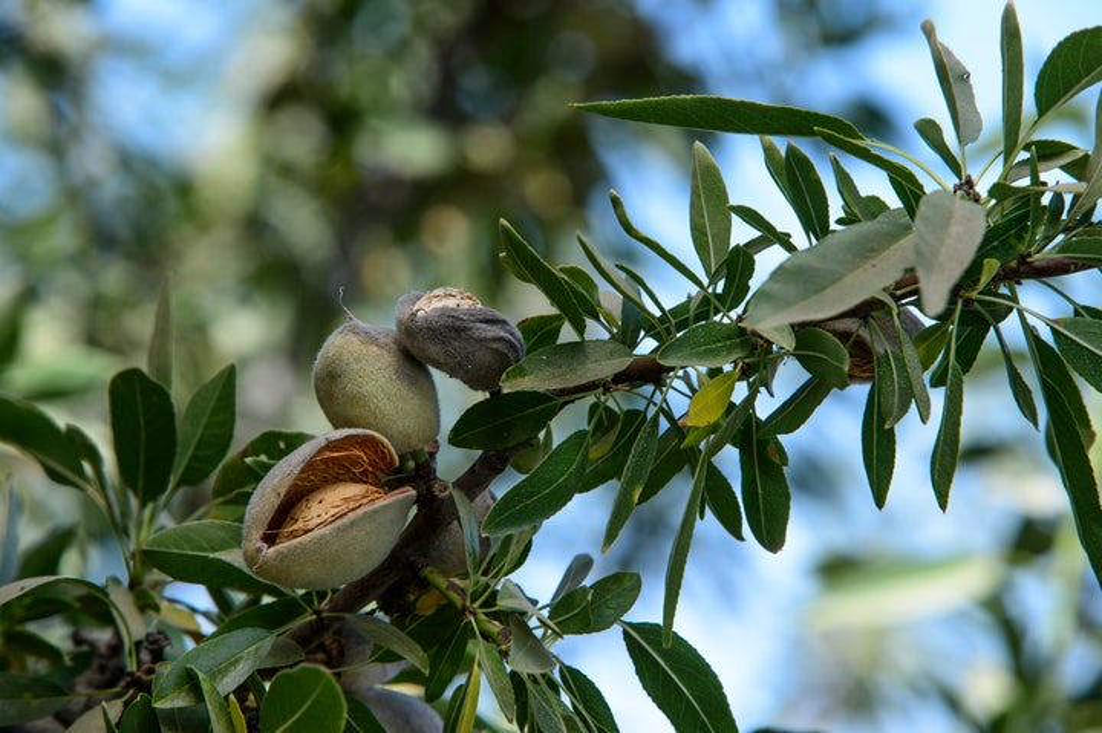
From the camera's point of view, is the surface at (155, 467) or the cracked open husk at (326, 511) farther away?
The surface at (155, 467).
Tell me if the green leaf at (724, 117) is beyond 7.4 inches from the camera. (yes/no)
Yes.
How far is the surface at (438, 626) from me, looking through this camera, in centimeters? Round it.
Approx. 42 centimeters.
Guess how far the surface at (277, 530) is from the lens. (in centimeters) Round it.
Approx. 41 centimeters.
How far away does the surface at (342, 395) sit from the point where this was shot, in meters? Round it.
Approx. 0.42 meters.
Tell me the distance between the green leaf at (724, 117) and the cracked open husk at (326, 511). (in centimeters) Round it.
Approx. 12 centimeters.
